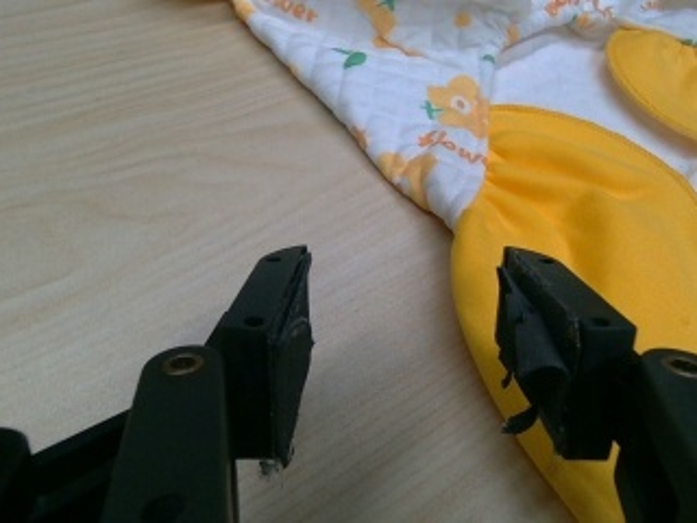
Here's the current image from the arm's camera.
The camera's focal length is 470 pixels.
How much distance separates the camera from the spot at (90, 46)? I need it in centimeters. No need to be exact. The camera is 18cm from the spot at (90, 46).
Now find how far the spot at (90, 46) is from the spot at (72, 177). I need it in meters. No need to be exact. approx 0.07m
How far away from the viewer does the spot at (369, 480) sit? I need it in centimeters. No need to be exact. Estimated at 11cm.
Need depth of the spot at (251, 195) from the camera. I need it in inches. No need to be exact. It's about 6in away.
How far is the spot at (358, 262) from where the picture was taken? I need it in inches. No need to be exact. Its depth is about 6in.
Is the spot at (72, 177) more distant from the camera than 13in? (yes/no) no
